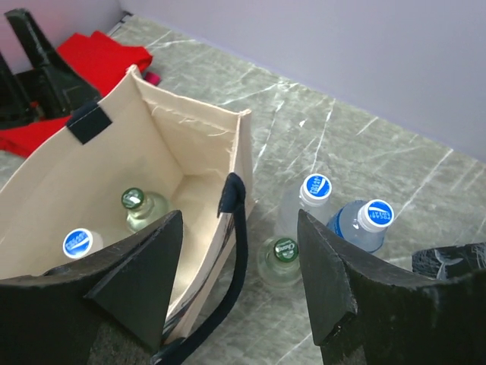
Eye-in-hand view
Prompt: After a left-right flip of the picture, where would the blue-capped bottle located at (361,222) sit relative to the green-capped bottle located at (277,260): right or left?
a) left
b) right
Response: a) left

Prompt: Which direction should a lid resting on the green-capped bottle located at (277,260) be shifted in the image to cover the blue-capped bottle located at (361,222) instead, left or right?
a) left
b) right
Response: b) right

